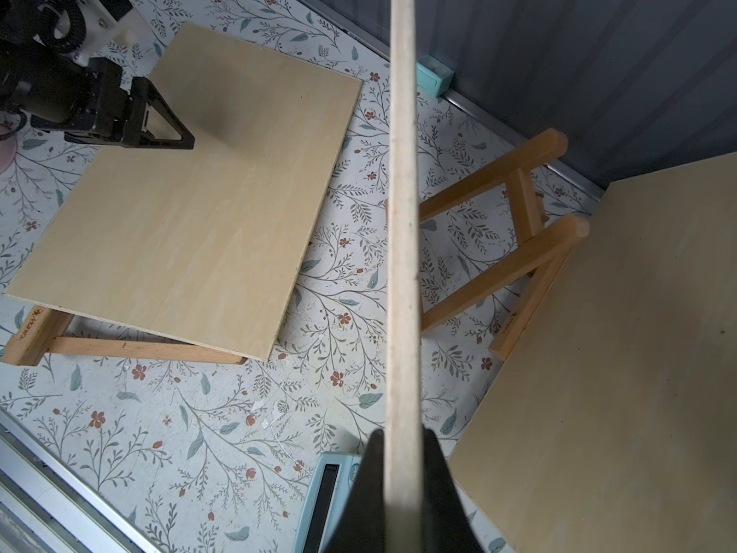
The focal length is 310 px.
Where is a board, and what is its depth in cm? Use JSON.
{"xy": [170, 250], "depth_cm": 38.9}
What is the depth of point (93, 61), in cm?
28.8
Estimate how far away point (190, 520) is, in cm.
36.3
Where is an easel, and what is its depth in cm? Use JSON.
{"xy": [38, 338], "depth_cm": 35.8}
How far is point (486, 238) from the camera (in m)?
0.486
